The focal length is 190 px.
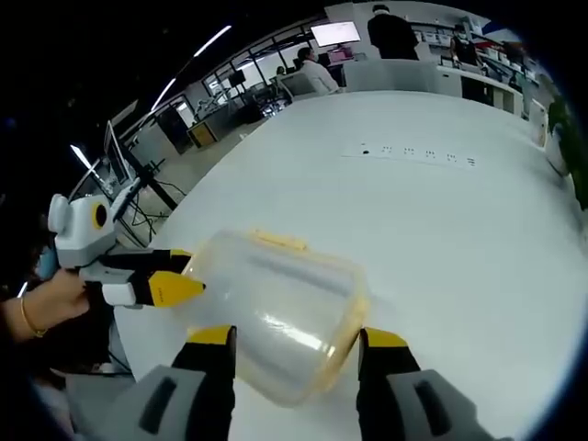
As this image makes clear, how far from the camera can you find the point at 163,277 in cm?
12.9

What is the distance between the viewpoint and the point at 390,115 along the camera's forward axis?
0.411 m

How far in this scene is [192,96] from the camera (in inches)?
157.51

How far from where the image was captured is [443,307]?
136 mm

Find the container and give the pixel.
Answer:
(276, 303)

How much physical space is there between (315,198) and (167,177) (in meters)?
4.941

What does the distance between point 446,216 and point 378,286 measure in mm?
131

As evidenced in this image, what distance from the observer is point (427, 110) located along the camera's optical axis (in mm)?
378

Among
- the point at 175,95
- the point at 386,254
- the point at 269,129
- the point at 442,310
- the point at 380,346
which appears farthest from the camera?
the point at 175,95

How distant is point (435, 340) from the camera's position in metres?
0.122

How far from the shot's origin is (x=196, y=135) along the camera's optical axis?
3.969m

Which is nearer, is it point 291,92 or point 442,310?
point 442,310

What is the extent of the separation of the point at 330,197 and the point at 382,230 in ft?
0.322

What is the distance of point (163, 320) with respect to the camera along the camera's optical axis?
0.253 metres

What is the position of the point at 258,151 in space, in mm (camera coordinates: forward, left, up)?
(516, 107, 248)

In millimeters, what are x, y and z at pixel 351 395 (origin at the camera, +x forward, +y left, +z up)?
(122, -49, -139)

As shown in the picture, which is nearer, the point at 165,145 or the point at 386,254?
the point at 386,254

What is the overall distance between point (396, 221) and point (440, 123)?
36.9 centimetres
